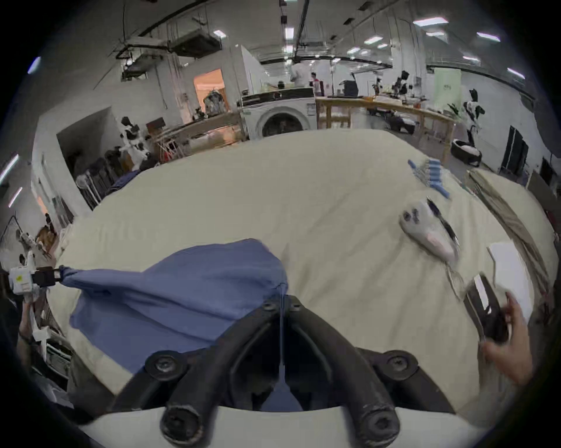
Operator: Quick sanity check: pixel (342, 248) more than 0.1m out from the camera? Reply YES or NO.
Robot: YES
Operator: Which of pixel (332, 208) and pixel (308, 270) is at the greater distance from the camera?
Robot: pixel (332, 208)
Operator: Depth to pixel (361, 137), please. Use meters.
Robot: 0.705
